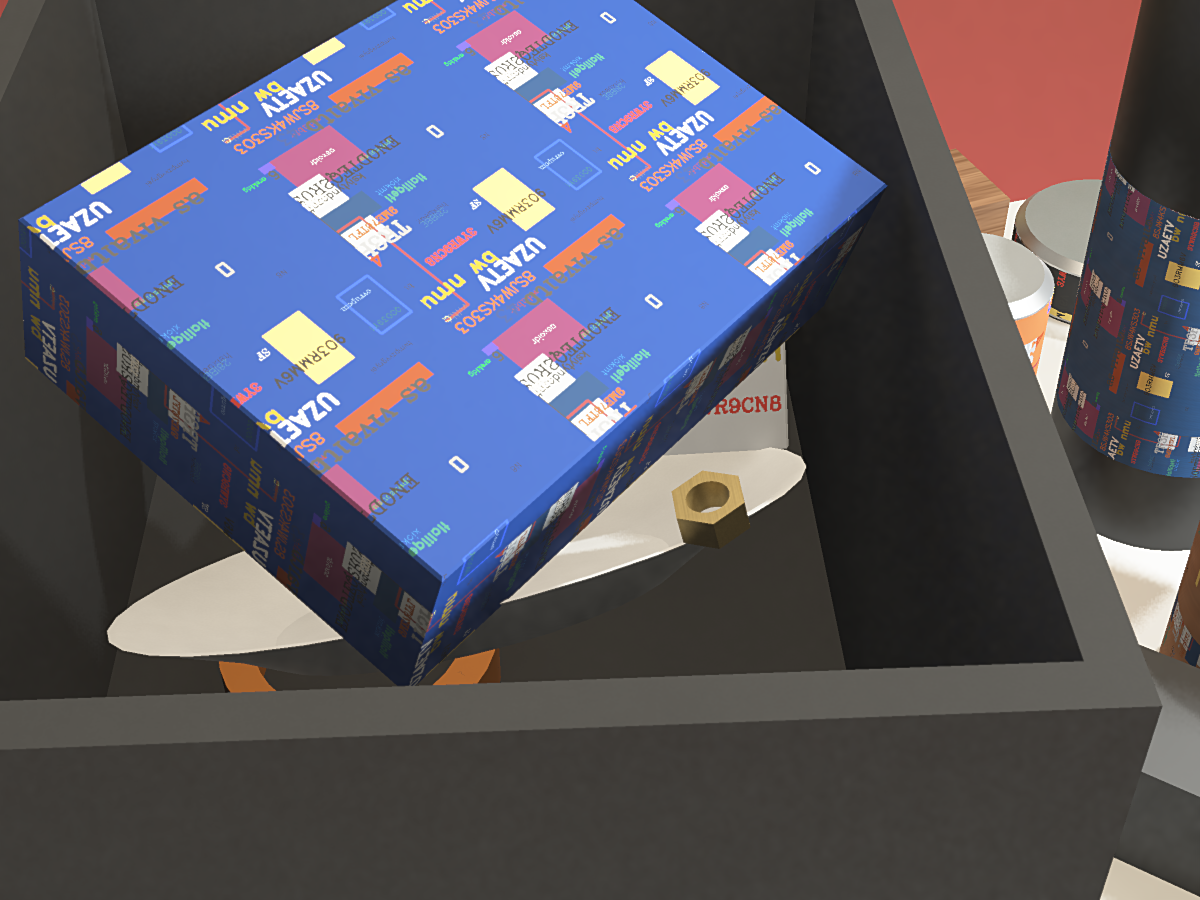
How far is it from pixel (1169, 672) over to pixel (39, 271)? [m]

0.386

How much distance separates the camera from the box @ (438, 296)? [m]

0.438

Compare the depth of pixel (39, 271) and pixel (1169, 672); which is closer to the camera?

pixel (39, 271)

How far is the nut @ (709, 496) from where the picture was taken? [m]

0.480

